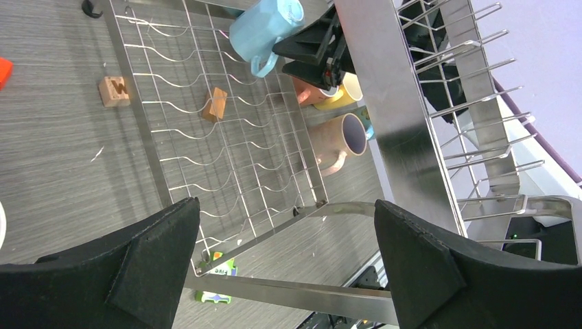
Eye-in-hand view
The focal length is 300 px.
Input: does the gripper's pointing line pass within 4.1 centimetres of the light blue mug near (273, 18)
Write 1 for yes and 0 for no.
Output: 0
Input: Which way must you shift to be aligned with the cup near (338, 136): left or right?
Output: right
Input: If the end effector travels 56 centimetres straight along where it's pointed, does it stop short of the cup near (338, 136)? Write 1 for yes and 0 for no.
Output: 0
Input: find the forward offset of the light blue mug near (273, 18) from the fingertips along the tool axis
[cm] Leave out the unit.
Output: 36.4
